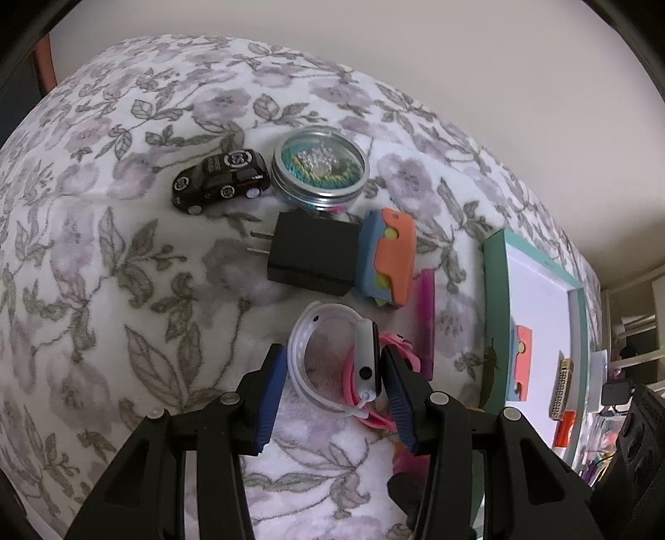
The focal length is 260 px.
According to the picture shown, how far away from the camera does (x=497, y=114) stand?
24.5cm

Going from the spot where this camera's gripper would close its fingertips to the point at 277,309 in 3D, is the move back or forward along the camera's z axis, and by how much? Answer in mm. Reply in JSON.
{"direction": "forward", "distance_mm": 25}

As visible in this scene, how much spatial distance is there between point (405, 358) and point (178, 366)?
14.1cm

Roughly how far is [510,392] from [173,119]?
397mm

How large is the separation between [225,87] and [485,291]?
1.127ft

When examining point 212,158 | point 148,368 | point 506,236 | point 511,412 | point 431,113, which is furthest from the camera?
point 431,113

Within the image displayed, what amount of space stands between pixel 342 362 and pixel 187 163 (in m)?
0.193

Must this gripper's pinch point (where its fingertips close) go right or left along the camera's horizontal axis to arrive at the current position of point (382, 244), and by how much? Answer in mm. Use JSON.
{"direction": "right", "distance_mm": 34}

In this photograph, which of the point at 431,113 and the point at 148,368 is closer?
the point at 148,368

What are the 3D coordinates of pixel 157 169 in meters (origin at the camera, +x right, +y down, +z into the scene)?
(-0.142, -0.095, 0.157)

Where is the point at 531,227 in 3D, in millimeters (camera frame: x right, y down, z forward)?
(281, -82, 271)

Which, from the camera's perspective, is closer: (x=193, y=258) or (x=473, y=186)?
(x=193, y=258)

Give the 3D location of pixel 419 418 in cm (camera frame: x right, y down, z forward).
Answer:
(2.8, 4.2, 7.0)

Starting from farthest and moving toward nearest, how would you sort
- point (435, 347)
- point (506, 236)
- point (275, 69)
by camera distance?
point (275, 69) → point (506, 236) → point (435, 347)

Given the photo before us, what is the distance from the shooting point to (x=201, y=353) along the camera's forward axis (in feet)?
0.442

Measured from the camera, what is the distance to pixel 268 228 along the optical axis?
0.551ft

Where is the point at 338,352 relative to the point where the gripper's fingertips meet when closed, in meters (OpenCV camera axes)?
(0.004, 0.008, 0.027)

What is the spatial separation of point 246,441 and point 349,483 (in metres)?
0.117

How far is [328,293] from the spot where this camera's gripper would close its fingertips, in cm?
4.3

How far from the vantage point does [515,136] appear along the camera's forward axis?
0.846ft

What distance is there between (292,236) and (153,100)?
252mm

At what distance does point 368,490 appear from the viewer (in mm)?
134

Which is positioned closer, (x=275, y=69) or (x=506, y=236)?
(x=506, y=236)

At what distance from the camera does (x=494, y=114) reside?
248 millimetres

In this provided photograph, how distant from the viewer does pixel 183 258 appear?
146 mm

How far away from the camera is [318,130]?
16.8 cm

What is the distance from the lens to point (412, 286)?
185 mm
